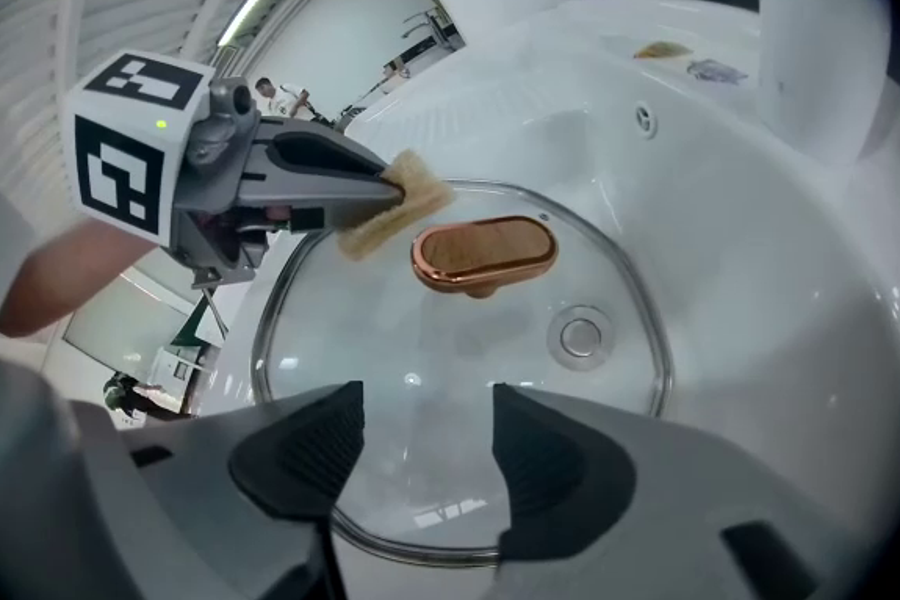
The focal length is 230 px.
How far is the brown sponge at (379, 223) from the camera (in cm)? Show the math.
Physical size: about 8.2 cm
Opposite edges: (347, 256), (431, 172)
Apparent size = sqrt((431 - 347)^2 + (256 - 172)^2) = 119 px
Depth = focal length * physical size / apparent size = 230 * 8.2 / 119 = 15.8 cm
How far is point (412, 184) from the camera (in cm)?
15.8
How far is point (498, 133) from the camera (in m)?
0.242
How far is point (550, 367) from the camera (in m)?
0.196
